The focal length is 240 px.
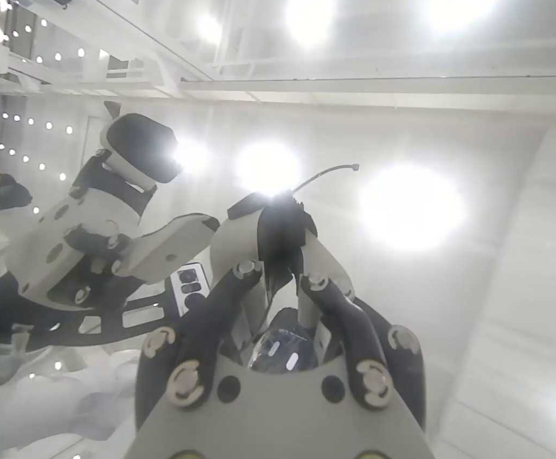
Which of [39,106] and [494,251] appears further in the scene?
[39,106]

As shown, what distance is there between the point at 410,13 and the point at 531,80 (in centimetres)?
305.2

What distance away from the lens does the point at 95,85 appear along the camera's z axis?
32.307 ft

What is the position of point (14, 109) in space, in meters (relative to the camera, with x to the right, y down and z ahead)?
(-12.129, -5.585, 11.317)

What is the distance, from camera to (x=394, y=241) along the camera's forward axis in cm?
564.3

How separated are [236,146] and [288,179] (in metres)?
2.279

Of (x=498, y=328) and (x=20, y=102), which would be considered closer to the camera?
(x=498, y=328)

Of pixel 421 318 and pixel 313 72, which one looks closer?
pixel 421 318

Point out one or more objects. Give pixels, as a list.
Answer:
- zip tie [327, 172]

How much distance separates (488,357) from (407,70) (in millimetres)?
6373

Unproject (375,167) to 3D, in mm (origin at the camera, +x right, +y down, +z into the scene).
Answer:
(2426, -1537, 5778)

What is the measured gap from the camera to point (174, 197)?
891.5 centimetres

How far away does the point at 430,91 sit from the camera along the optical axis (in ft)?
14.657

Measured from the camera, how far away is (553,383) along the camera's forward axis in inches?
172.99

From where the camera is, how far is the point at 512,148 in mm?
4663

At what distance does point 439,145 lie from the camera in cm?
519.6

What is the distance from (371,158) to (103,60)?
38.392ft

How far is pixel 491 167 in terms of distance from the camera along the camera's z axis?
4.816 metres
